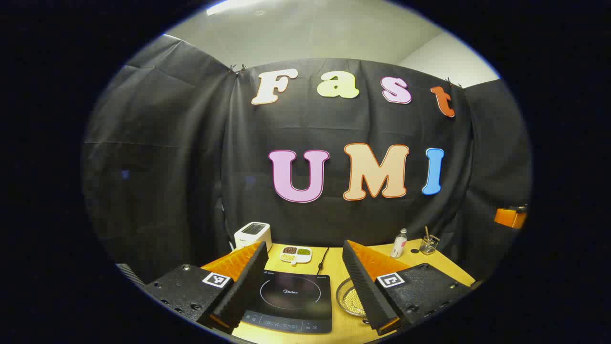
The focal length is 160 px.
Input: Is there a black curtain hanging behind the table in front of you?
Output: Yes, there is.
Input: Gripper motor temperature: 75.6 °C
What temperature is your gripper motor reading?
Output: 75.6 °C
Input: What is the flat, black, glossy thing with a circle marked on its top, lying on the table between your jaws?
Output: An induction cooktop.
Input: Give me the range from the camera to the worktop seen at x=336, y=267.
Output: 21.9 in.
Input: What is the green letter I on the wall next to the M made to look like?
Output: That letter I is blue, not green.
Input: What depth does the camera see pixel x=267, y=69 at?
Output: 31.3 in.
Input: Pixel x=328, y=76 is how far from the camera?
Output: 27.8 in.
